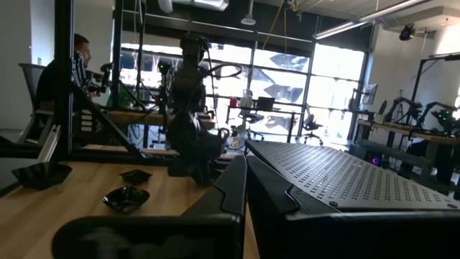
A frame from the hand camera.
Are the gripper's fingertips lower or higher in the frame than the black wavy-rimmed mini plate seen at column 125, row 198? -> The gripper's fingertips are higher in the frame.
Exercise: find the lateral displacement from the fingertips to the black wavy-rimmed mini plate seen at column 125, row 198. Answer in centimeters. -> 22cm to the left to line up with the black wavy-rimmed mini plate seen at column 125, row 198.
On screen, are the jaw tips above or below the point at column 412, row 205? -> In the image, the jaw tips are above the point at column 412, row 205.
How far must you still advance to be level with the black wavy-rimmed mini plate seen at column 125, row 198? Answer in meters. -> Something like 0.30m.
